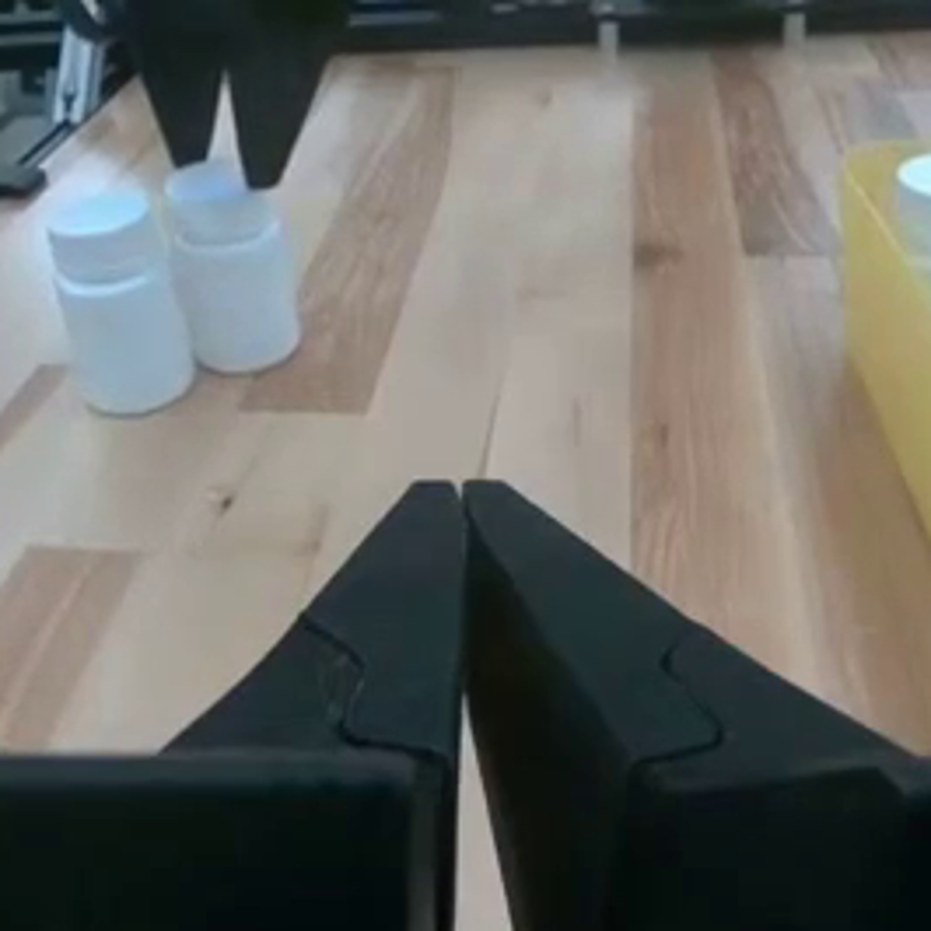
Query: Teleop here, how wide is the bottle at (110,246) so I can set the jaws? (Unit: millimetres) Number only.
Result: 37
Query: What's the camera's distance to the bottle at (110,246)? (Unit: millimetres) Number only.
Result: 368
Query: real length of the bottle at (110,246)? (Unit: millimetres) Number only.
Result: 76
